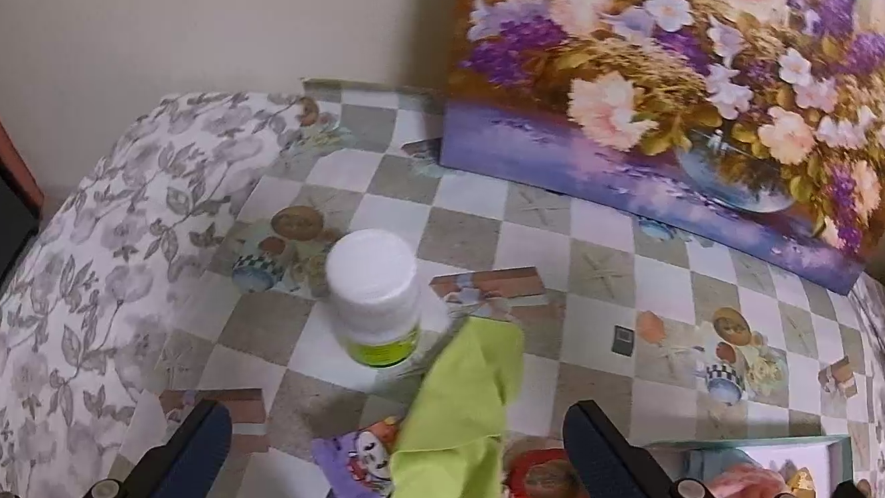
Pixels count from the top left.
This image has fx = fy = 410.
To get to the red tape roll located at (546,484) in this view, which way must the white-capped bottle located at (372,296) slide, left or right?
right
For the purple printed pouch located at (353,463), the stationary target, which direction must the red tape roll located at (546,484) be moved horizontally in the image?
left
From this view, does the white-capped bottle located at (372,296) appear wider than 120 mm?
No
